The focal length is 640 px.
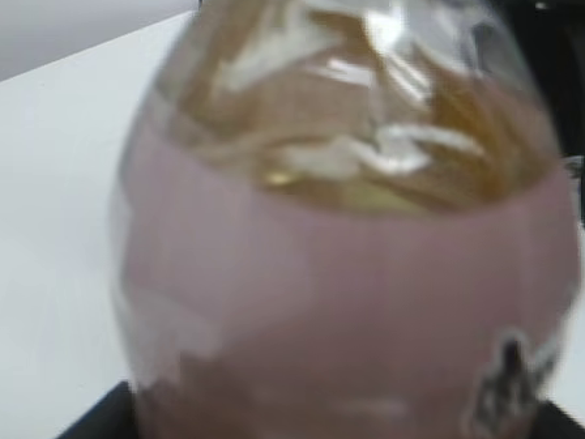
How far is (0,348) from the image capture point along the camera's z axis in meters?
0.247

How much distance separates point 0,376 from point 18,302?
4.1 cm

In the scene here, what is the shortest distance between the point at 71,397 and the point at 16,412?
1.8 centimetres

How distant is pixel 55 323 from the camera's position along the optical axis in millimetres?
260

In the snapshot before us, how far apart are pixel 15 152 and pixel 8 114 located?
0.054 meters

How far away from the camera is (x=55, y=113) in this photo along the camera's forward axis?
0.426m

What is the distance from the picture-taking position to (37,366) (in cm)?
24.0

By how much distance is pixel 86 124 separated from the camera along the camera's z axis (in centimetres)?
41.7

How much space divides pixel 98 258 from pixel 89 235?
19 mm

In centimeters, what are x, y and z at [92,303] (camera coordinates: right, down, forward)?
(-8.4, 3.5, 27.1)

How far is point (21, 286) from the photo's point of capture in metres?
0.277

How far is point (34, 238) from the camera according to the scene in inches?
12.10

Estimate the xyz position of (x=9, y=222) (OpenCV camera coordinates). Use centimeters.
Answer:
(-13.7, 0.2, 31.7)

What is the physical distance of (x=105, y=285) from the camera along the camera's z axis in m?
0.281
